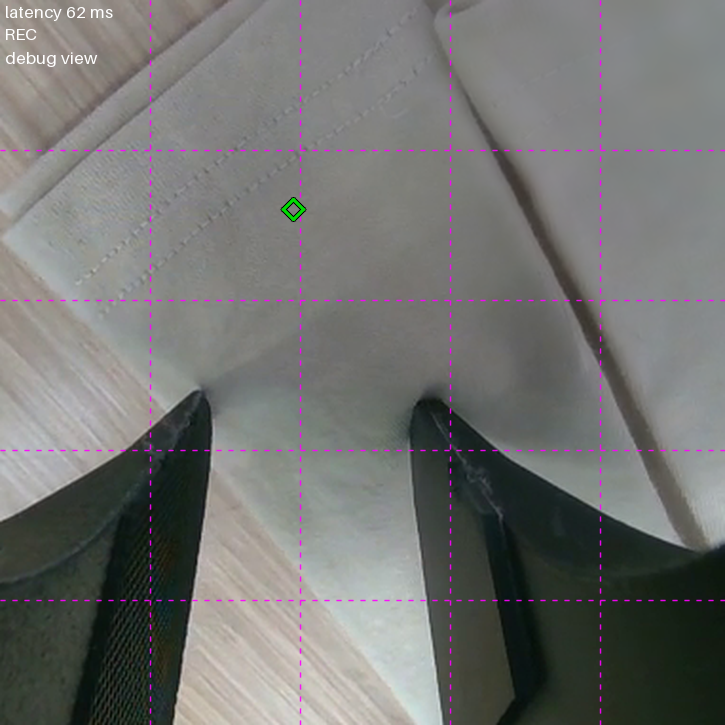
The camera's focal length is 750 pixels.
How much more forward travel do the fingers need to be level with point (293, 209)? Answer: roughly 23 millimeters
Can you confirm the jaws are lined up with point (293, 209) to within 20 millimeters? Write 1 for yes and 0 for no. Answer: 0
